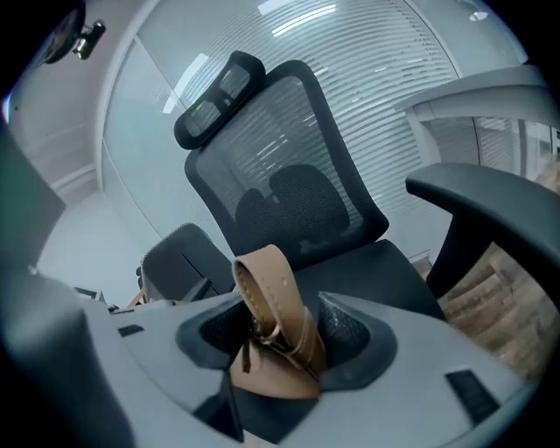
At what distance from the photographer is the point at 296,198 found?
33.1 centimetres

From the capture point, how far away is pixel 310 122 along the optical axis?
0.27 meters

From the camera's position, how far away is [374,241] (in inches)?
13.17

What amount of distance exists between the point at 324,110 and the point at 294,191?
20.9 centimetres

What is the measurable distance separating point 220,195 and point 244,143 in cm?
18.5

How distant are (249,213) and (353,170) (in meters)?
0.30

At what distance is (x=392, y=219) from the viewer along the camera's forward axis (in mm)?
456

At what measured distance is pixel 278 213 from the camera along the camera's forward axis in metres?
0.36

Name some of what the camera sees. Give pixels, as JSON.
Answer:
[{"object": "looped strap", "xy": [263, 281]}]

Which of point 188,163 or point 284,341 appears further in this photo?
point 188,163

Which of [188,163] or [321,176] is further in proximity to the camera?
[188,163]

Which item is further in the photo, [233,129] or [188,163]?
[188,163]

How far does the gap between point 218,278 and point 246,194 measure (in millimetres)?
457

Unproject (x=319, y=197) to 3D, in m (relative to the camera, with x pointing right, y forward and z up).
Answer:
(0.093, 0.312, 0.068)

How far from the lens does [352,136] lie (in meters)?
0.36

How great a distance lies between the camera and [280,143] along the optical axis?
1.007 feet

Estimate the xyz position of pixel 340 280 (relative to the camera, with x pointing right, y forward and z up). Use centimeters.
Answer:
(14.9, 30.4, -14.0)

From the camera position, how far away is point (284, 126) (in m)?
0.29
